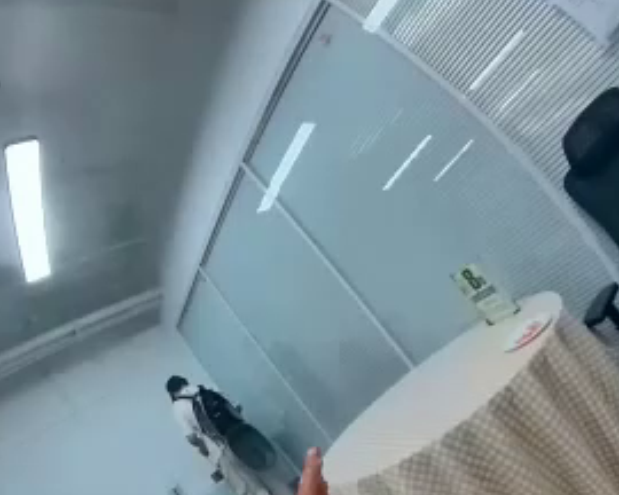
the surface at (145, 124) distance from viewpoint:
280 cm
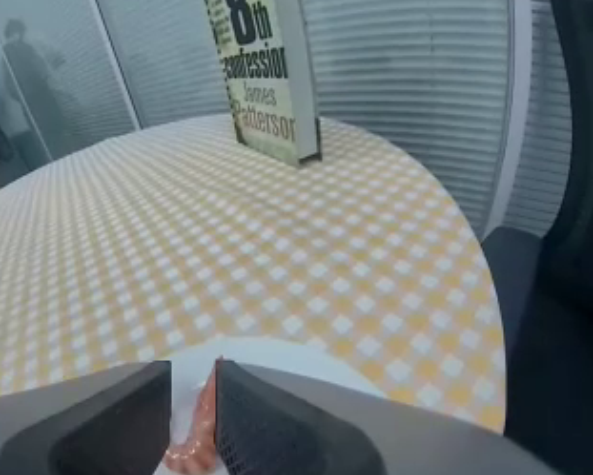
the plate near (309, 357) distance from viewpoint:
15 cm
